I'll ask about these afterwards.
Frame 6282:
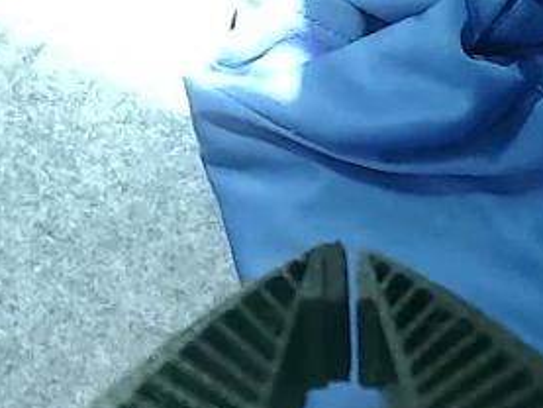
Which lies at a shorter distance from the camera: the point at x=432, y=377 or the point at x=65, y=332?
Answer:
The point at x=432, y=377
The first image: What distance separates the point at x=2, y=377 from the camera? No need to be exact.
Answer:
35 cm
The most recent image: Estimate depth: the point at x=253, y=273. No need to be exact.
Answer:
30 cm
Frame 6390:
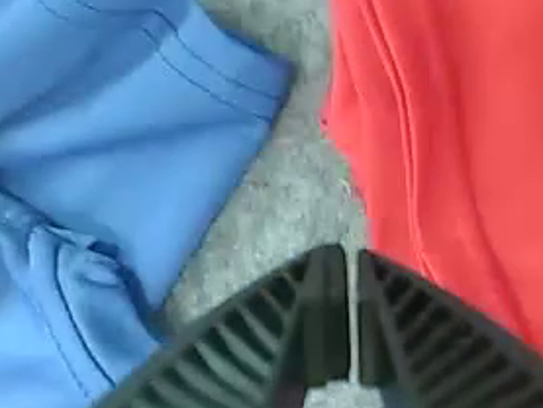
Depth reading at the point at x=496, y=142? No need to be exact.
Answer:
22 cm
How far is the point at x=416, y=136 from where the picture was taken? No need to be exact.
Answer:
22 cm
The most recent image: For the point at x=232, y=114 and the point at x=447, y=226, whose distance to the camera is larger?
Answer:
The point at x=232, y=114
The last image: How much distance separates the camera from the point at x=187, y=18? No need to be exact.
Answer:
26 cm
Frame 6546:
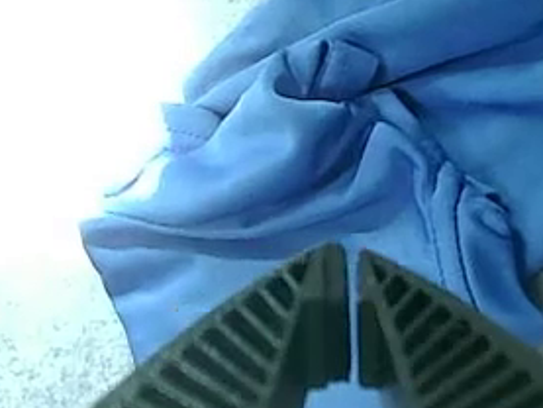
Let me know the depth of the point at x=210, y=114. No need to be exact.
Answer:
32 cm
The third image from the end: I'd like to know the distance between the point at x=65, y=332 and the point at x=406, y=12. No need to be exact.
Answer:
17 cm
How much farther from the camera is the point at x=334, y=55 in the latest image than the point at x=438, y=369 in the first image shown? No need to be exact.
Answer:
19 cm
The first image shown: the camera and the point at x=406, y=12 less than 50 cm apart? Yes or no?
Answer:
Yes
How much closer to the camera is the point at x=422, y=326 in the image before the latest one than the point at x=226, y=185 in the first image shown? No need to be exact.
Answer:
19 cm
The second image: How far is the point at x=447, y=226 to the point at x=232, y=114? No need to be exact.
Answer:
7 cm
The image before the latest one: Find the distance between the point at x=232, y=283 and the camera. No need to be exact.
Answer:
28 cm
